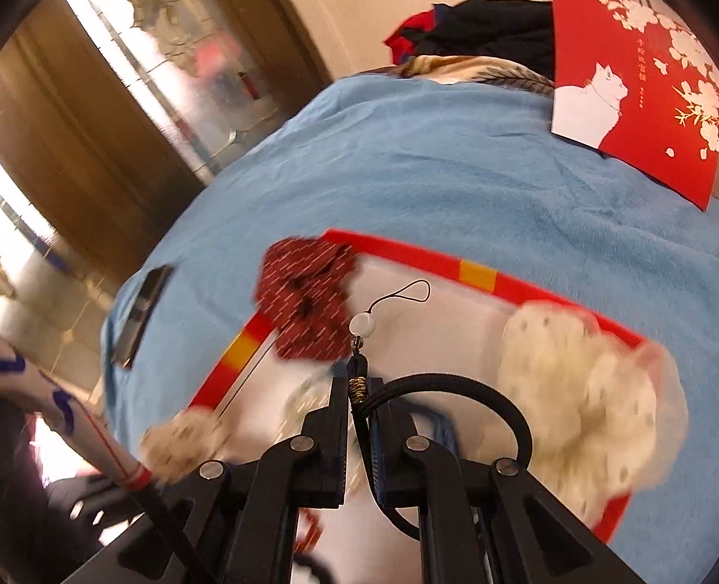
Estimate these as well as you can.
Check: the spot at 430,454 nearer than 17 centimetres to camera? yes
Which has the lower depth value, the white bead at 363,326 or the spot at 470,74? the white bead at 363,326
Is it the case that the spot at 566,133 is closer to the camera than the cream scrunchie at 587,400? no
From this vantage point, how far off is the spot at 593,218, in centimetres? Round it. 18 centimetres
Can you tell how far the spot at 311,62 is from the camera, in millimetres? 774 millimetres
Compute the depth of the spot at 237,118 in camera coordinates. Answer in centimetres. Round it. 73 centimetres
